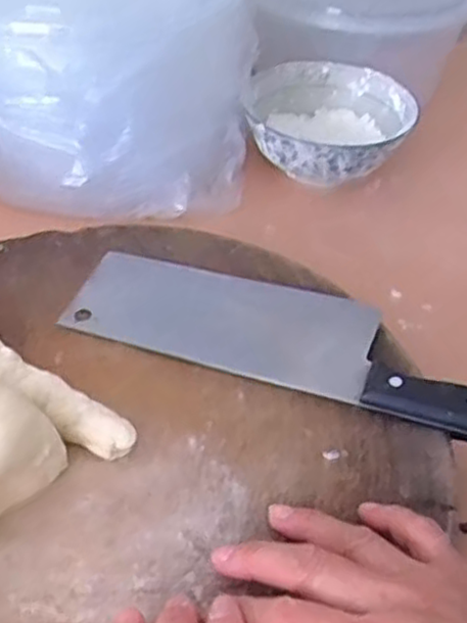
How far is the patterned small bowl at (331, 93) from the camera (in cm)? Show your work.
Endpoints: (244, 116), (419, 116)
Actual span ≈ 15.1 cm
Span in pixels = 419 − 244 = 175 px
Focal length ≈ 750 px
Distance from the camera = focal length × actual span / span in pixels = 750 × 15.1 / 175 = 64.7 cm
